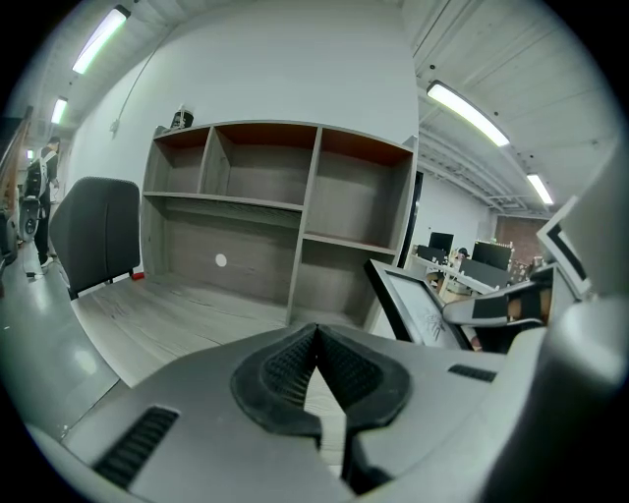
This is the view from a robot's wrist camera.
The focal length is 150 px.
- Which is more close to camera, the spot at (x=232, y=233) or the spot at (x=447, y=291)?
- The spot at (x=232, y=233).
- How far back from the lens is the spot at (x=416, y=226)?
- 3029 mm.
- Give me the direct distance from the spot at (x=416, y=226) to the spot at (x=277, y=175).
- 3608 mm.
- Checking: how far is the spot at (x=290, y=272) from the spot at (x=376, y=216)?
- 349 mm.
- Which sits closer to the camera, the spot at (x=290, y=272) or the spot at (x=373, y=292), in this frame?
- The spot at (x=373, y=292).
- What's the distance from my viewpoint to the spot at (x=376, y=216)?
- 458 mm.
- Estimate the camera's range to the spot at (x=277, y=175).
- 449 mm.
